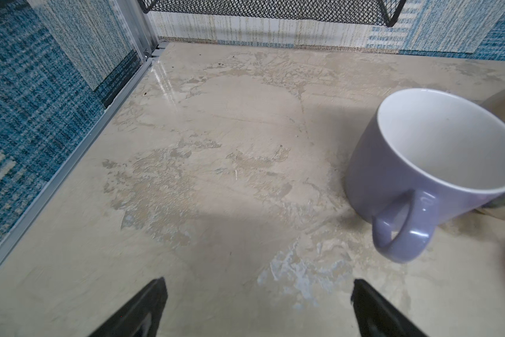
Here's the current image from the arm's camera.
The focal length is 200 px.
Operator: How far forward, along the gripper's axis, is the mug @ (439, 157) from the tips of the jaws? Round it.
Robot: In the gripper's forward direction, the gap from the tips to the mug @ (439, 157) measures 9 centimeters.
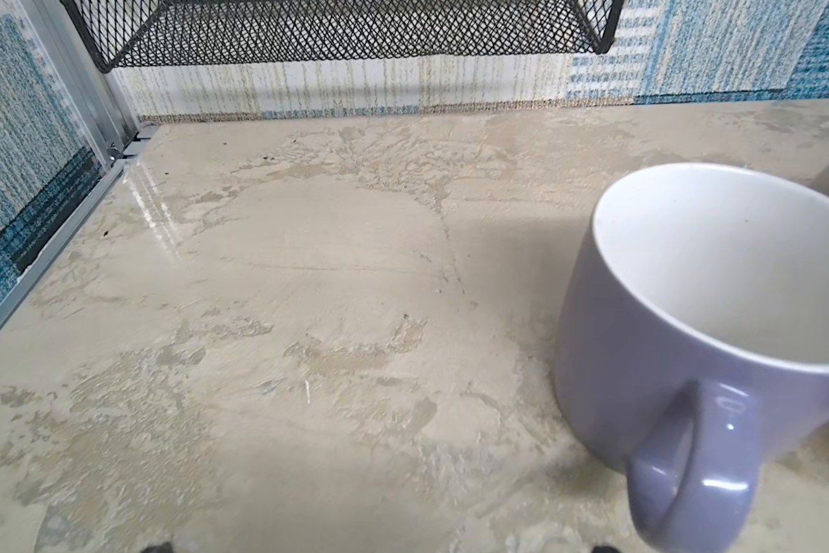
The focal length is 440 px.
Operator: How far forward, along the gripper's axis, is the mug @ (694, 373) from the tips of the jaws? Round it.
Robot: In the gripper's forward direction, the gap from the tips to the mug @ (694, 373) measures 3 centimeters.
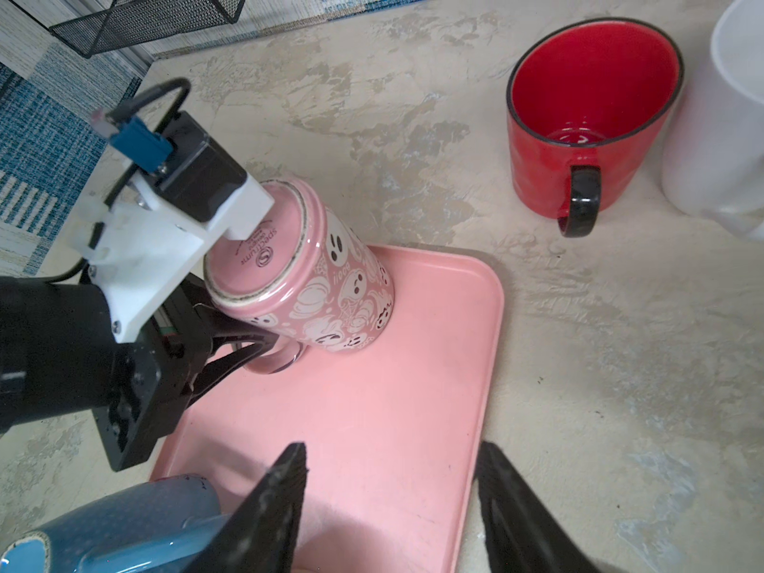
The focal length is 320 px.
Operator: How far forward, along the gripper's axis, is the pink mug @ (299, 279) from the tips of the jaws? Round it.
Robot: In the gripper's forward direction, the gap from the tips to the pink mug @ (299, 279) measures 9 centimeters.
